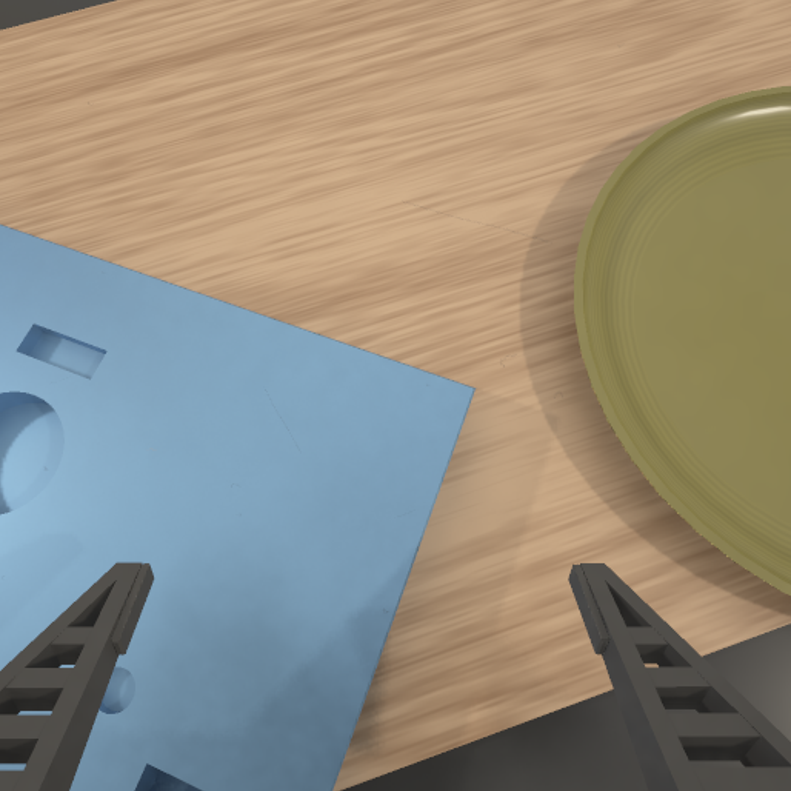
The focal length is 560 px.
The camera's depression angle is 70 deg.
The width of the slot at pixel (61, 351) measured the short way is 0.3 inches.
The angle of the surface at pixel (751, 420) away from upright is 90 deg.
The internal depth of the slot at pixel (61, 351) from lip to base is 0.2 inches.
